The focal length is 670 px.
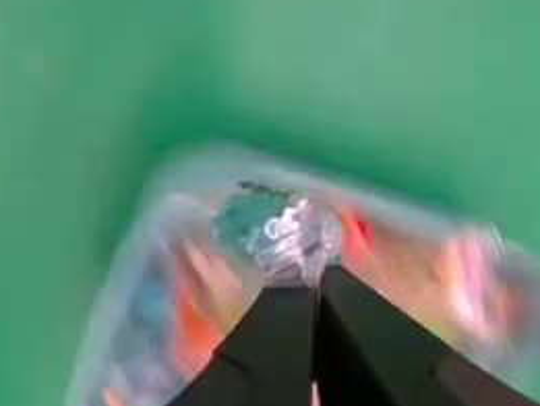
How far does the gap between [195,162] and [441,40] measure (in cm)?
9.0

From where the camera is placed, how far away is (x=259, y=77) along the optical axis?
21.6cm

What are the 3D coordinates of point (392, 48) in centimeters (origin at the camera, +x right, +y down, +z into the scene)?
(3.9, -5.0, 22.0)

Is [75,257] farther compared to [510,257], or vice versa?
[510,257]

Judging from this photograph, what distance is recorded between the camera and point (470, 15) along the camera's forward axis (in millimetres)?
220

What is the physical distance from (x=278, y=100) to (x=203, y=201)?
0.135 feet

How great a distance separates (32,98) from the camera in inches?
8.11

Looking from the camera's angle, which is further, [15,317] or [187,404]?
[15,317]

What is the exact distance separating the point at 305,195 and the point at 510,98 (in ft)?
0.26

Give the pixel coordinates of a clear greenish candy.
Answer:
(280, 230)

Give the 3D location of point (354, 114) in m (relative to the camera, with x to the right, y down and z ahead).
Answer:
(0.028, -0.030, 0.227)

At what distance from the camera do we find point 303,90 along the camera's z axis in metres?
0.22

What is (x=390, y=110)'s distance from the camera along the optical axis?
229 mm

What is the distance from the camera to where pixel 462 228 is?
0.25 m

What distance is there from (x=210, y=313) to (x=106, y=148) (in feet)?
0.21

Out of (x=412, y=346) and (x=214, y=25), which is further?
(x=214, y=25)

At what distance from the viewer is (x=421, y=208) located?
0.808ft

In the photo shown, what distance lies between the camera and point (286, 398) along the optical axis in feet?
0.21
